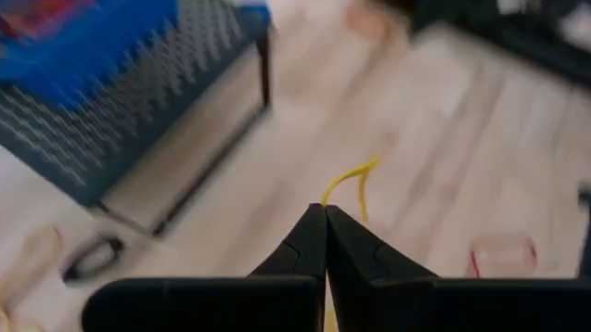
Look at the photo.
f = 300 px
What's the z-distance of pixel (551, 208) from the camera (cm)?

35.6

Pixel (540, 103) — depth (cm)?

42.3

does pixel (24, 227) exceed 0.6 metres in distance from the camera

no

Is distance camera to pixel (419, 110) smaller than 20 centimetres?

no

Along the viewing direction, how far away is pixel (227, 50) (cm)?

25.5

